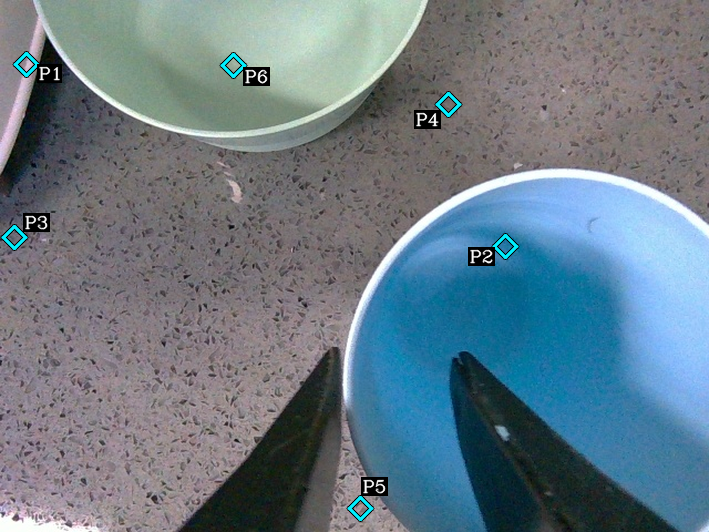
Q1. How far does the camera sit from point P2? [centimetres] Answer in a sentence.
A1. The camera is 15.0 cm from point P2.

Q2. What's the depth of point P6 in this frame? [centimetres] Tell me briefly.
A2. Estimated at 17.0 cm.

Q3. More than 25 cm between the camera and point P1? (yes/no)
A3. no

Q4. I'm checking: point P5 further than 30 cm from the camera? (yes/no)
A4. no

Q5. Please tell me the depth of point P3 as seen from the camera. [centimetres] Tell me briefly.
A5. Around 16.5 cm.

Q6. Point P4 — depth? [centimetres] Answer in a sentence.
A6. I'd estimate 17.5 cm.

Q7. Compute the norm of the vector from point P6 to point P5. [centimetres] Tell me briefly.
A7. Around 17.3 cm.

